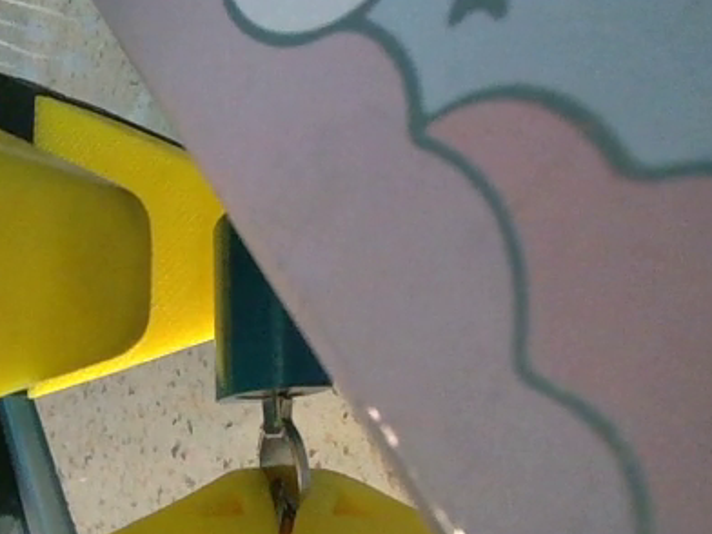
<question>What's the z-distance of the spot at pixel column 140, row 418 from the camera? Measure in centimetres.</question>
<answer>Close to 21.8 cm.</answer>
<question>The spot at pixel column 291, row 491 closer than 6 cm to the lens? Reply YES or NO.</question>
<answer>NO</answer>
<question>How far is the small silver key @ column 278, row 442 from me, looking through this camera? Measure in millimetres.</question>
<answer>Depth: 85 mm.</answer>
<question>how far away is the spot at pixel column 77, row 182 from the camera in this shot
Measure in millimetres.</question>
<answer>I'd say 67 mm.</answer>
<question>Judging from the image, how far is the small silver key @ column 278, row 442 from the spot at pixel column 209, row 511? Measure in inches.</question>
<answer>They're about 0.4 in apart.</answer>
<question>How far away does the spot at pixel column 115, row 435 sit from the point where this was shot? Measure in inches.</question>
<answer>Depth: 9.0 in.</answer>
